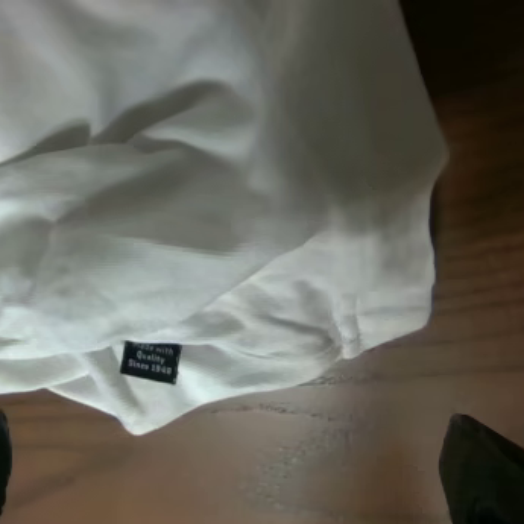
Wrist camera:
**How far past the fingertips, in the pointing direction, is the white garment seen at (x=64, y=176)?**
4 centimetres

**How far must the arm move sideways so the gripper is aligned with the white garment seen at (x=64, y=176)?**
left by 4 centimetres

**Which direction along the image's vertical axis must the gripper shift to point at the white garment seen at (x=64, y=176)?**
up

